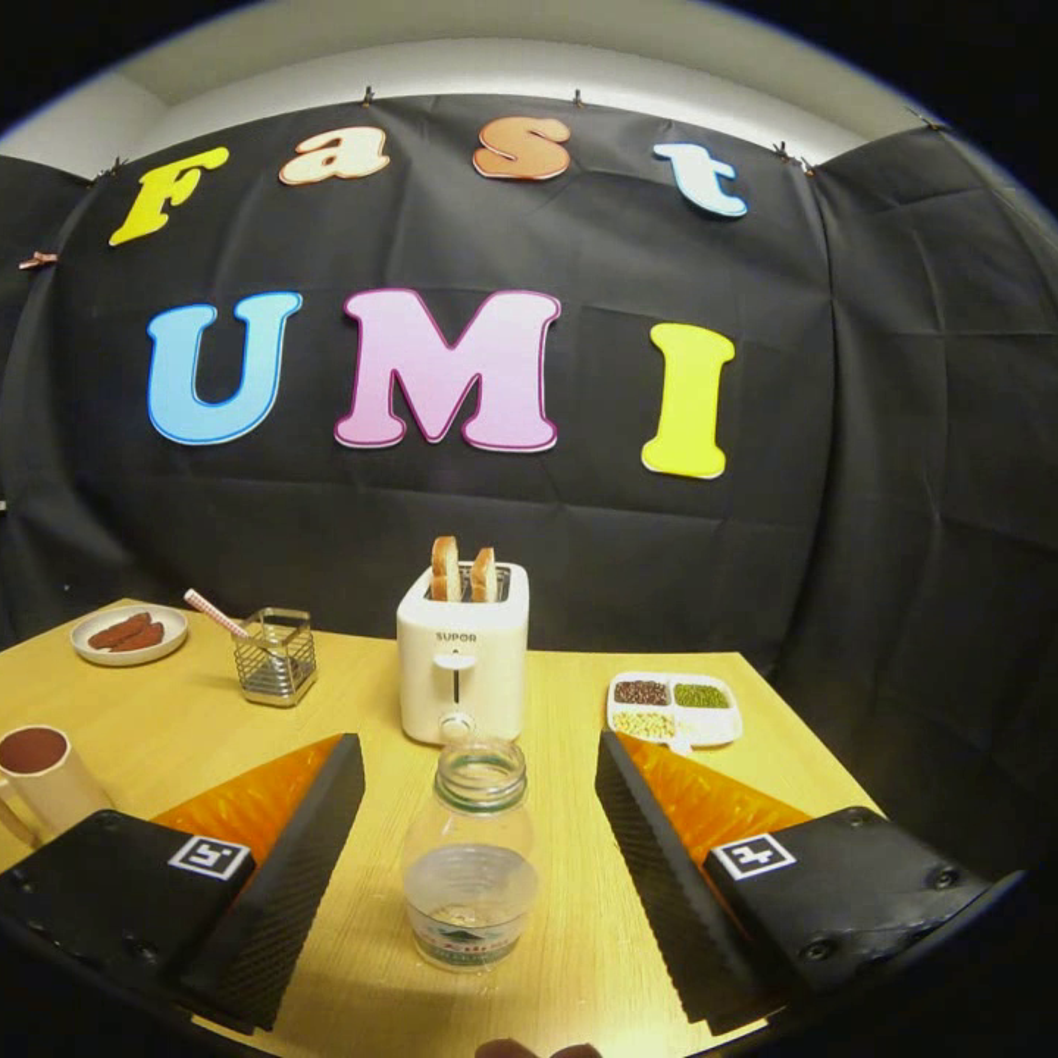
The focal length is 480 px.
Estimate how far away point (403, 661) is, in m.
0.426
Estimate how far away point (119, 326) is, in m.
0.680
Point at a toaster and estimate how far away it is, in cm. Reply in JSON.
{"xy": [457, 637], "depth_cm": 40.5}
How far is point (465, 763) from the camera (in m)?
0.148
